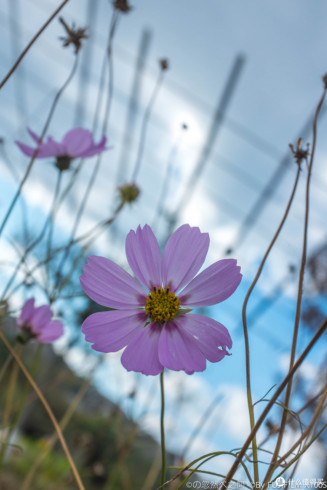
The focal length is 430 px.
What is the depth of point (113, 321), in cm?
17.2
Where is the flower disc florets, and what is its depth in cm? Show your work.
Position in the image: (162, 305)
Edges: (162, 287), (162, 321)
Apparent span = 321 - 287 = 34 px
Physical span ~ 1.5 cm
Depth = focal length * physical span / apparent span = 430 * 1.5 / 34 = 19.0 cm
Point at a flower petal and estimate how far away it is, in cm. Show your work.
Position in the image: (183, 256)
Edges: (170, 290), (196, 227)
Apparent span = sqrt((196 - 170)**2 + (290 - 227)**2) = 68 px
Physical span ~ 2.9 cm
Depth = focal length * physical span / apparent span = 430 * 2.9 / 68 = 18.3 cm
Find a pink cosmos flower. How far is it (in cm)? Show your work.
Position in the image: (160, 302)
Edges: (82, 327), (241, 277)
Apparent span = sqrt((241 - 82)**2 + (327 - 277)**2) = 167 px
Physical span ~ 6.9 cm
Depth = focal length * physical span / apparent span = 430 * 6.9 / 167 = 17.8 cm
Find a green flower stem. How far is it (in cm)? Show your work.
Position in the image: (162, 432)
Edges: (162, 372), (163, 483)
Apparent span = sqrt((163 - 162)**2 + (483 - 372)**2) = 111 px
Physical span ~ 4.0 cm
Depth = focal length * physical span / apparent span = 430 * 4.0 / 111 = 15.5 cm
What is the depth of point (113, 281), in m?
0.178
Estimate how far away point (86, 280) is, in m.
0.167
